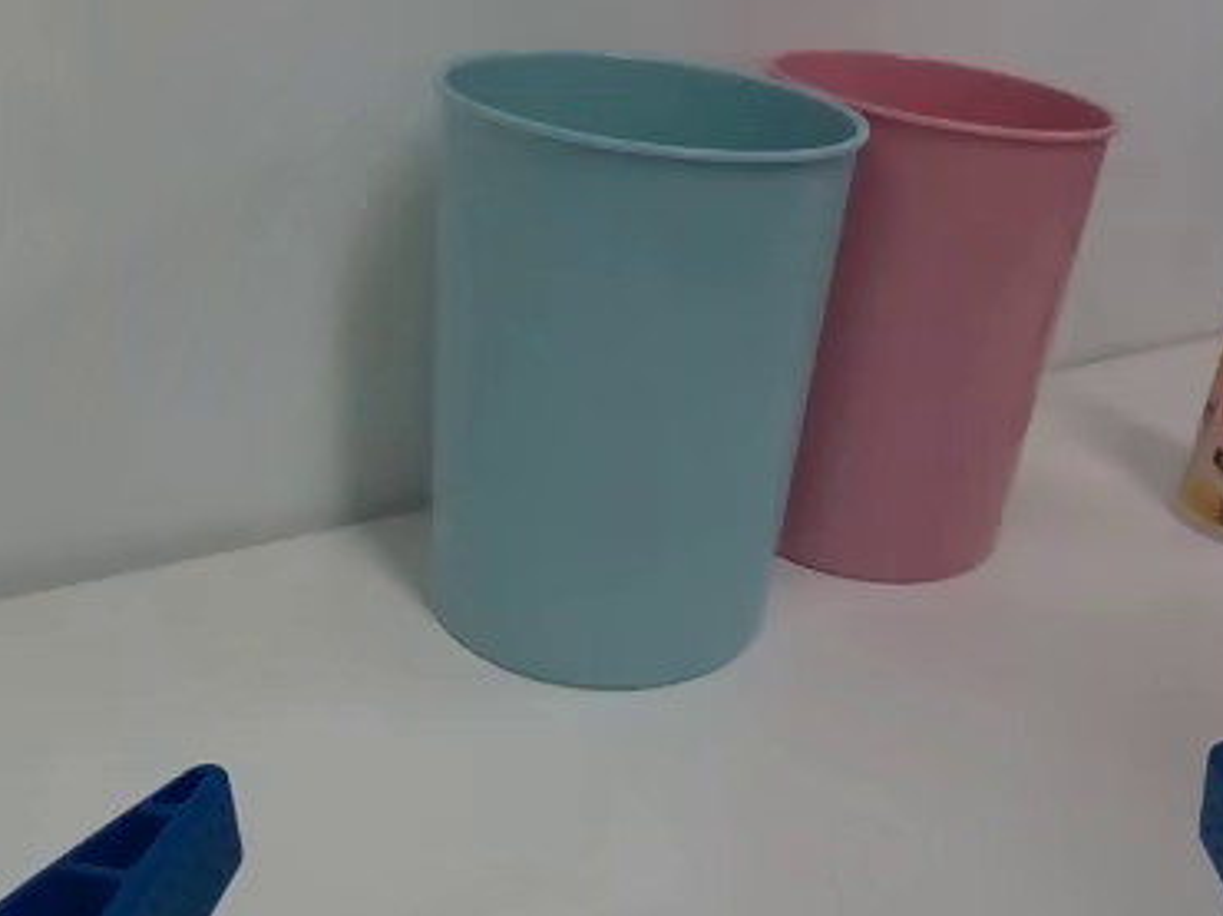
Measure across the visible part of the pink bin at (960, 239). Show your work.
Actual span ≈ 24.7 cm
Edges: (942, 64), (942, 577)
Span in the image = 577 - 64 = 513 px
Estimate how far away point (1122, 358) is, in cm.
91.2
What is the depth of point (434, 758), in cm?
44.1
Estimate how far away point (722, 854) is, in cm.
41.8
